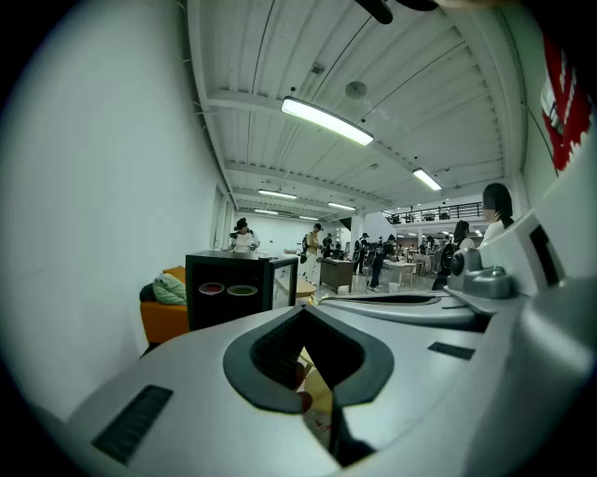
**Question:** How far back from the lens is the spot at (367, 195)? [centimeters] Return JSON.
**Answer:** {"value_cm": 430.7}

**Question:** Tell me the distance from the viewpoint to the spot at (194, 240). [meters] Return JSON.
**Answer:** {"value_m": 2.115}

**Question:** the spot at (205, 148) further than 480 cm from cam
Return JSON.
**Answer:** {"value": false}

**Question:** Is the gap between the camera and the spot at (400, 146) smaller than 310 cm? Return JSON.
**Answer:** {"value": true}

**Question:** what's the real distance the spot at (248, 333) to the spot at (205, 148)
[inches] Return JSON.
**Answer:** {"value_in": 116.5}

